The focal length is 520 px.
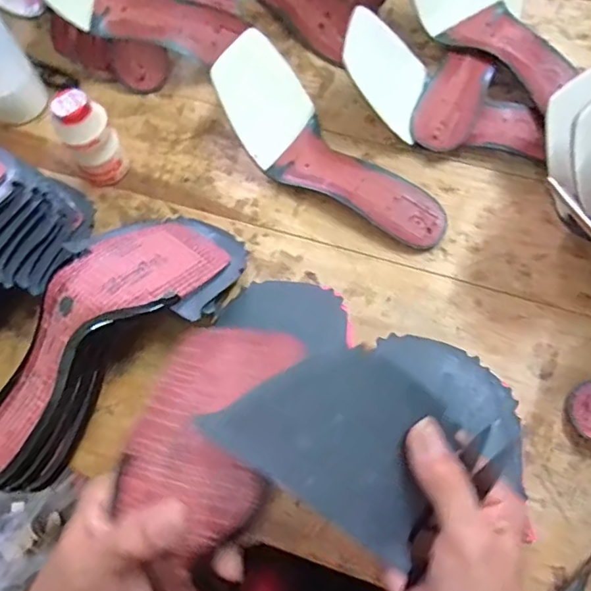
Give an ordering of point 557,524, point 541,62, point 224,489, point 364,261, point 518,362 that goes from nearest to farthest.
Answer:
point 224,489
point 557,524
point 518,362
point 364,261
point 541,62

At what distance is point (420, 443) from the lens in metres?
0.27

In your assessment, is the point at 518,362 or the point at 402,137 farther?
the point at 402,137

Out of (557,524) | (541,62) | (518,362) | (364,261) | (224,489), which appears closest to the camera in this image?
(224,489)

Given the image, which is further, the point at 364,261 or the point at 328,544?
the point at 364,261

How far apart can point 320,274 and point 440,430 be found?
0.20 meters

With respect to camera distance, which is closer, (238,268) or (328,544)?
(328,544)

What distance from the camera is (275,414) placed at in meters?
0.26

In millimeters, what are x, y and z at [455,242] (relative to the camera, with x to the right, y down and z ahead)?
(139, -46, 454)

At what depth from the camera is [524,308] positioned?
42.5 cm

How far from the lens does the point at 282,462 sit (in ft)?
0.85

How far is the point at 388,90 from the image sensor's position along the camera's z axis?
0.48 m

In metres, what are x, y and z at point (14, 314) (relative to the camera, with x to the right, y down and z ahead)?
(-0.234, 0.016, 0.433)

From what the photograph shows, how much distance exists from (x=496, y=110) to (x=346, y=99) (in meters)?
0.14

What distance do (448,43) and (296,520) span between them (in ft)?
1.48

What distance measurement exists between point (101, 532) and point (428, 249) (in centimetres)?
32.5

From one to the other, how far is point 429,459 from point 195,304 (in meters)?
0.20

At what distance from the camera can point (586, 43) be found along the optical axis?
53.5 cm

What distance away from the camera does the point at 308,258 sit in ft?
1.48

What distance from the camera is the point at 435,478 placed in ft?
0.85

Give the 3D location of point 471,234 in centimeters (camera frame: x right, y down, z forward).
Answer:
(15.4, -5.3, 45.7)

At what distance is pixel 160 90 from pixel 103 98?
5.6cm

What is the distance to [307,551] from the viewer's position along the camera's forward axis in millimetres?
361
